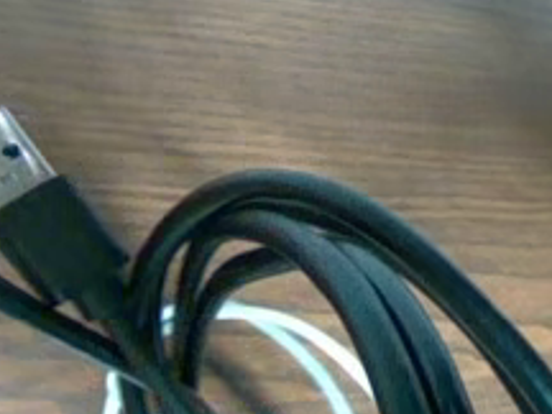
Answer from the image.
> For this image, determine the depth of the spot at <72, 3>. Tell me briefly.
Depth: 37.4 cm.
> Can you estimate how far the spot at <389, 139> is from the spot at <210, 141>? Answer in a sentence.
I get 8.6 cm.
> Estimate how far from the lens the spot at <159, 108> is. Tell me briefly.
Depth: 37.2 cm.
> For the spot at <141, 205> and the spot at <364, 315>, whose distance to the camera is larger? Answer in a sentence.
It would be the spot at <141, 205>.
> I'm trying to tell which is farther from the camera, the spot at <210, 141> or the spot at <34, 399>. Answer in a sentence.
It's the spot at <210, 141>.
> Find the real distance, not the image one, between the spot at <141, 205> and the spot at <159, 108>. Tell me briefly.
Close to 4.4 cm.
> I'd like the distance from the camera to the spot at <389, 139>. Tell me briefly.
Depth: 40.6 cm.
> I'd like to know the distance between the spot at <34, 399> and the spot at <364, 315>. Answer in a sentence.
My estimate is 25.6 cm.
